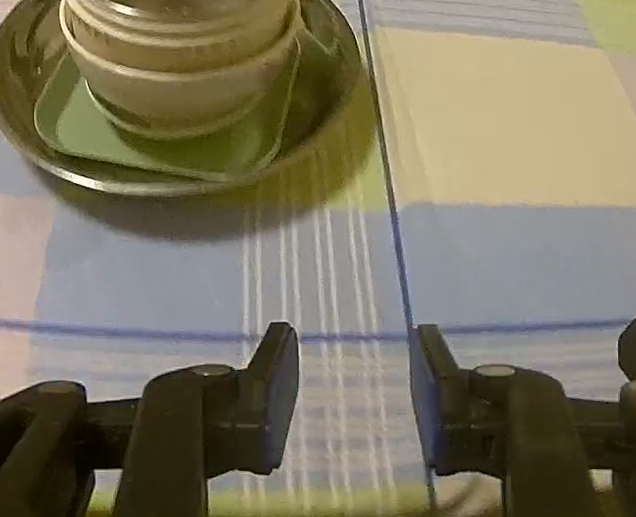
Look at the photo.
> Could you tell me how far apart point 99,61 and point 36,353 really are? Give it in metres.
around 0.139 m
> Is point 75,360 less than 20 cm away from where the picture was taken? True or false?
false
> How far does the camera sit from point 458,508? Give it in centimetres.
around 28.6 cm
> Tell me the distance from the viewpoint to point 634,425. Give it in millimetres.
around 86 mm
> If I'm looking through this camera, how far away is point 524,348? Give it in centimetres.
around 32.6 cm
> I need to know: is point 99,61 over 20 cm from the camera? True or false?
true
